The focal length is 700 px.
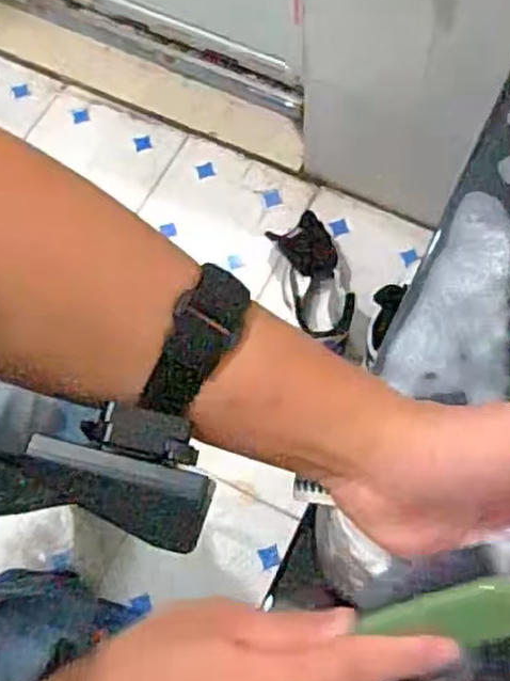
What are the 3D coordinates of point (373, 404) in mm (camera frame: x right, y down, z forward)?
(52, 26, 298)

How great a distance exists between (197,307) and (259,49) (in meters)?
1.238

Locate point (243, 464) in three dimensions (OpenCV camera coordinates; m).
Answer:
(-0.012, 0.208, 1.234)

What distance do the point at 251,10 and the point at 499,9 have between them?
47.8 cm

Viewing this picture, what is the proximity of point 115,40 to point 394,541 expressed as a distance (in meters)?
1.428

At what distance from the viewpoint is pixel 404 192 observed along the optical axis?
133.5 centimetres

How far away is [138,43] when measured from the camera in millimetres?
1477

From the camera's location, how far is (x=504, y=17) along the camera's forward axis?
1.121 meters

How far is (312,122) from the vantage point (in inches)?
54.71

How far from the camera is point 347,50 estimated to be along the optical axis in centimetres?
128.5

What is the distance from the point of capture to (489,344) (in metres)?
0.458

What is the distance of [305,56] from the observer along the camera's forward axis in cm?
132.6

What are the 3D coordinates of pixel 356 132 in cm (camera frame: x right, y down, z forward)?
(20.7, -41.6, 135.4)

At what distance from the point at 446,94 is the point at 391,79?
110mm

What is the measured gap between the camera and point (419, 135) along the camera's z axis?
1297mm

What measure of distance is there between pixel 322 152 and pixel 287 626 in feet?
3.949

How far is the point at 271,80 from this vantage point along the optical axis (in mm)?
1400
